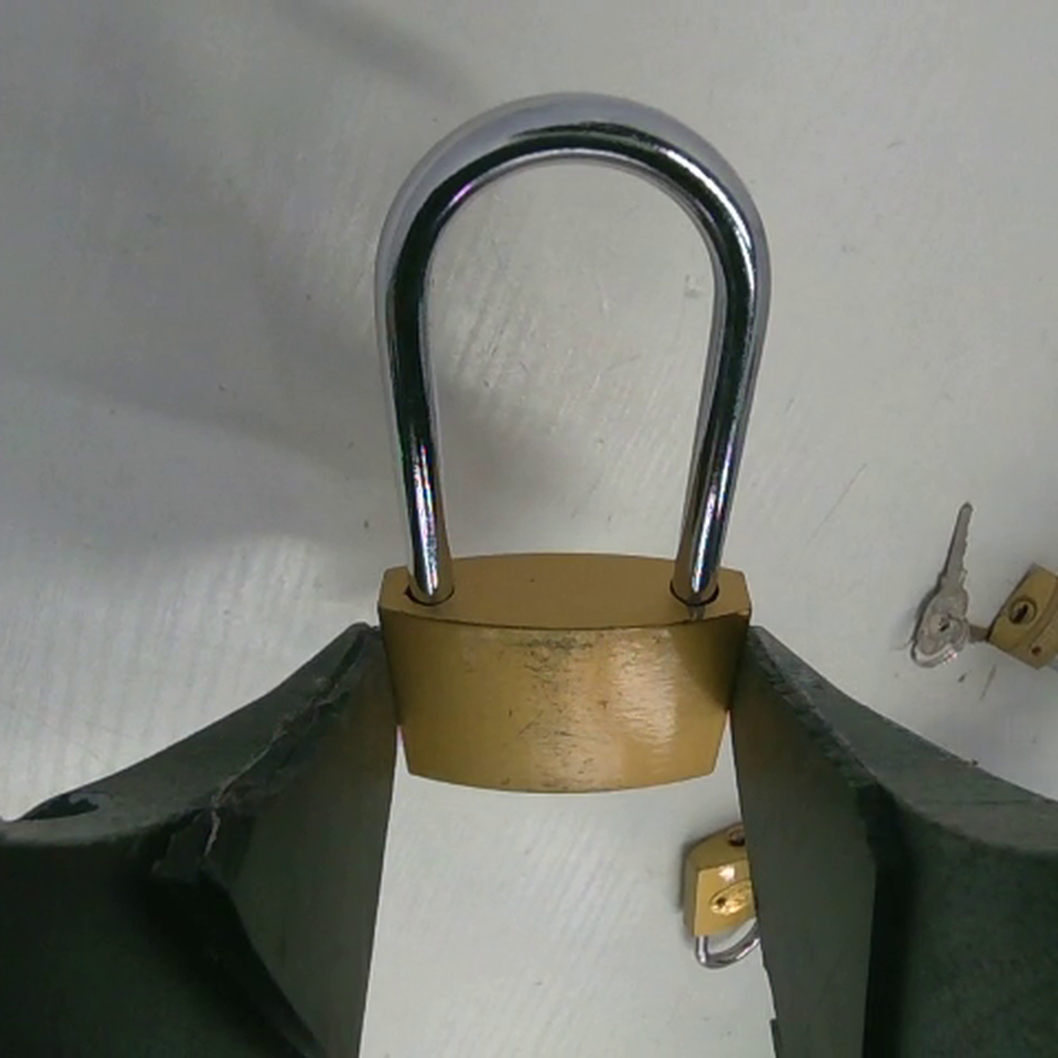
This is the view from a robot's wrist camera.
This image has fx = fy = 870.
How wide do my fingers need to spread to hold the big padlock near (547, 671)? 4.6 cm
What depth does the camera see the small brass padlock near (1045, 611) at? 27.8 cm
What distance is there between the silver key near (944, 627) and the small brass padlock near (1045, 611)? 3.5 cm
